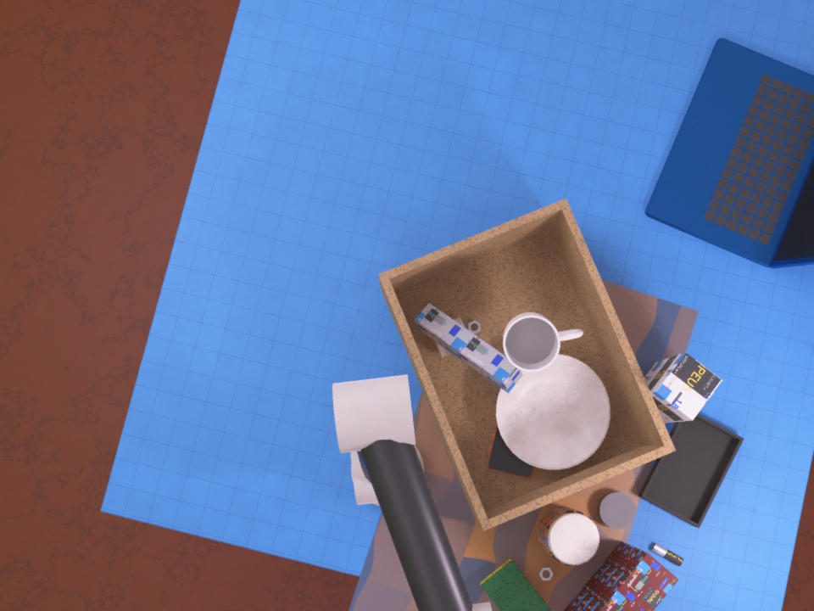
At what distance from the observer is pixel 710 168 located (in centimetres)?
186.3

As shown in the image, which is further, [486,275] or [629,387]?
[486,275]

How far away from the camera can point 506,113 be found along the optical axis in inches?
74.31

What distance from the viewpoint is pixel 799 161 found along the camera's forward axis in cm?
186.2

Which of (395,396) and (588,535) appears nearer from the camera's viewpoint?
(395,396)

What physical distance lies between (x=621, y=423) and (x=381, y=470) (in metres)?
0.559

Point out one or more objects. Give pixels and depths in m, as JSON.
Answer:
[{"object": "box", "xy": [468, 347], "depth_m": 1.727}, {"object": "battery", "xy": [667, 554], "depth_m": 1.785}]

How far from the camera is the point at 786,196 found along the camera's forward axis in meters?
1.855

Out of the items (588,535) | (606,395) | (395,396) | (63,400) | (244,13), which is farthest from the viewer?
(63,400)

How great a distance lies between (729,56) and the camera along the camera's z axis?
1.886 metres

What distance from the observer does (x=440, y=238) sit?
6.109 ft

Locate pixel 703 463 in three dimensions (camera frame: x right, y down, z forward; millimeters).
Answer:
(468, 250, 1812)

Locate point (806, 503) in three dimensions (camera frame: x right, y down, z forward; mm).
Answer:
(923, 457, 2646)

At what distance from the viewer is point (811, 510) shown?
2644mm

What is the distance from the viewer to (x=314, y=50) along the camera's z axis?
190.2 cm

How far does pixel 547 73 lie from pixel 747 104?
1.083ft

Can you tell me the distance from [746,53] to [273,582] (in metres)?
1.550

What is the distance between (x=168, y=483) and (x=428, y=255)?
21.93 inches
